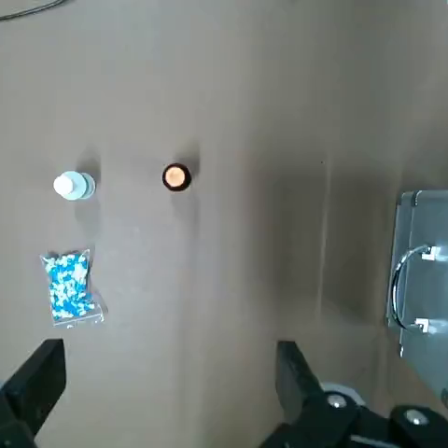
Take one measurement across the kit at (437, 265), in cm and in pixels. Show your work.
Actual span ≈ 26.3 cm
Endpoints: (437, 189), (437, 392)
Span in the image = 392 − 189 = 203 px
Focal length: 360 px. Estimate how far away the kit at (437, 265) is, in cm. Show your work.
Depth = focal length × actual span / span in the image = 360 × 26.3 / 203 = 46.6 cm
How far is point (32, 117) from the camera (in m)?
0.632
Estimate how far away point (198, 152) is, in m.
0.635
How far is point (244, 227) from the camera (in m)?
0.648
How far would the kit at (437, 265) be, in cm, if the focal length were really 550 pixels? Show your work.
Depth = focal length × actual span / span in the image = 550 × 26.3 / 203 = 71.3 cm
